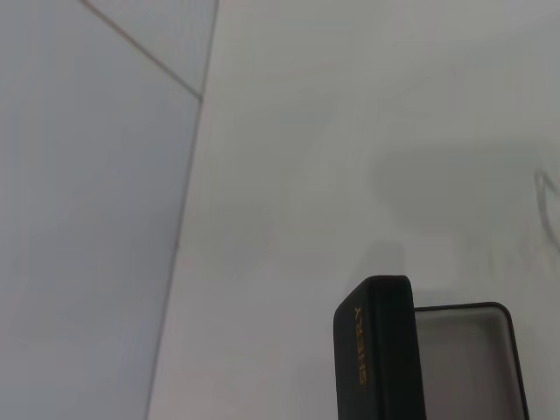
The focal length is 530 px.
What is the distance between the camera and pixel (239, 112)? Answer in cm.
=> 44.3 cm, roughly.
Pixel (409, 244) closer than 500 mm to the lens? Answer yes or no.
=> Yes.
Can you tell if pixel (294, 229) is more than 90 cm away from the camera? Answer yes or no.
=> No.
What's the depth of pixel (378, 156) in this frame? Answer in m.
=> Pixel (378, 156) sits about 0.353 m away.
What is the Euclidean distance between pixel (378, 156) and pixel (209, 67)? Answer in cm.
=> Best guess: 20.6 cm.
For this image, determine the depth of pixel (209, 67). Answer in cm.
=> Looks like 48.5 cm.
